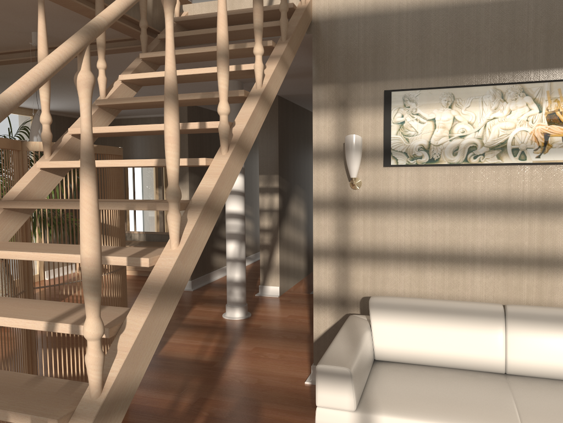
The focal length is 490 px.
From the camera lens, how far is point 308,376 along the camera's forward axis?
3540 millimetres

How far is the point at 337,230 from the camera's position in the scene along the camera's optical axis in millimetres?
3320

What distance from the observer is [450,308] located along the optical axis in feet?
8.90

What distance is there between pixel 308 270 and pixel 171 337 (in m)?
3.09

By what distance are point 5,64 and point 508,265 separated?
4.16m

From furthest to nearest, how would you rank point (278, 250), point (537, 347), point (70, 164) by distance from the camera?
point (278, 250), point (537, 347), point (70, 164)

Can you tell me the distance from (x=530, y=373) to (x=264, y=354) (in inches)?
81.4

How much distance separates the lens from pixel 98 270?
1.27 metres

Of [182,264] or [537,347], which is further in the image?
[537,347]

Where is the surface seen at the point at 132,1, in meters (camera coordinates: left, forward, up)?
(0.43, 1.40, 0.60)

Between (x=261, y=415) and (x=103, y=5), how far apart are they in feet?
8.32

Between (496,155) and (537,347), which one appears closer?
(537,347)

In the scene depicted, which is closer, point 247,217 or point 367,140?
point 367,140

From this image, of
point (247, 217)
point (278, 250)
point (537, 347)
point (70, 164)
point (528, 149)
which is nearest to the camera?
point (70, 164)

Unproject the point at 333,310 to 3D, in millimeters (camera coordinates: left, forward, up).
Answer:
(-359, 3368, -682)

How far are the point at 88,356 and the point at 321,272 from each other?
2.24 meters

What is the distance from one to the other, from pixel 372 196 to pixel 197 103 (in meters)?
1.32

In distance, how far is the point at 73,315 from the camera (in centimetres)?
155

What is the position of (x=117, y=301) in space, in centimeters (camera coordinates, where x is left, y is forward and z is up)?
(104, 311, -57)

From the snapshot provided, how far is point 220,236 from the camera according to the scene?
7.10 meters

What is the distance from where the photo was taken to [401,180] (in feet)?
10.4

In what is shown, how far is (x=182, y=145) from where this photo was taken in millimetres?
6171

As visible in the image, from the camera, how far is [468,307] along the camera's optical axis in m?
2.69
